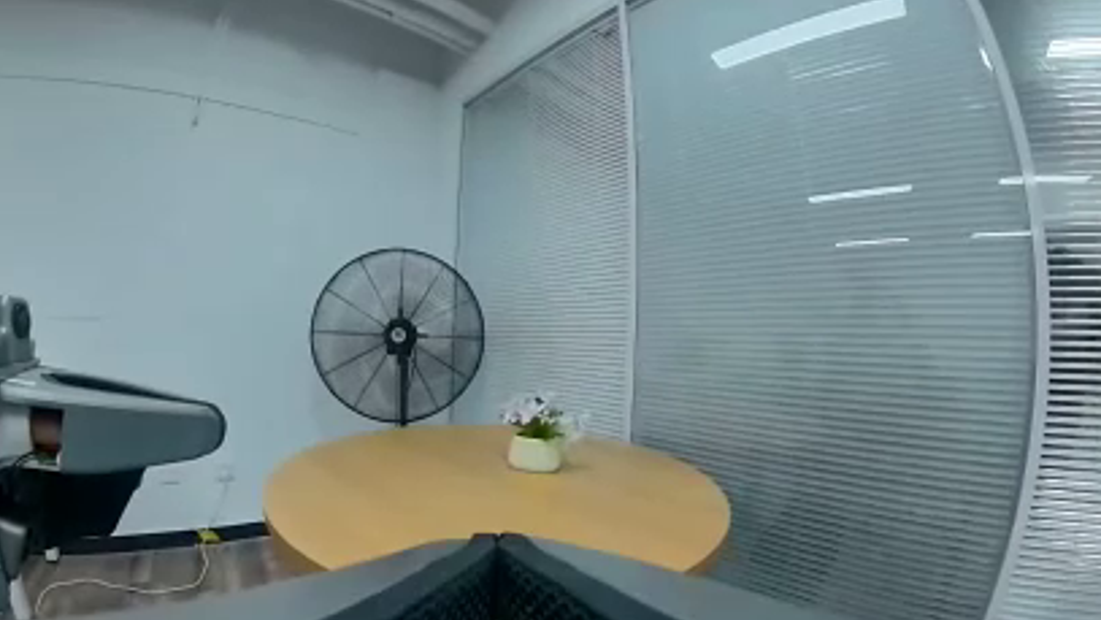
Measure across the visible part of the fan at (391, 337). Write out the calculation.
Real span ≈ 76.6 cm
Endpoints: (312, 337), (482, 337)
Apparent span = 482 − 312 = 170 px
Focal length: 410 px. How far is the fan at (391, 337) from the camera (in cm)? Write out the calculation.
Depth = focal length × real span / apparent span = 410 × 76.6 / 170 = 184.7 cm
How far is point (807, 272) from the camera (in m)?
0.888
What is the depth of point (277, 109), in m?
1.771
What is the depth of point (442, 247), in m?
2.210
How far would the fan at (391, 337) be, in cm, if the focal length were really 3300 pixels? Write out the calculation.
Depth = focal length × real span / apparent span = 3300 × 76.6 / 170 = 1486.9 cm
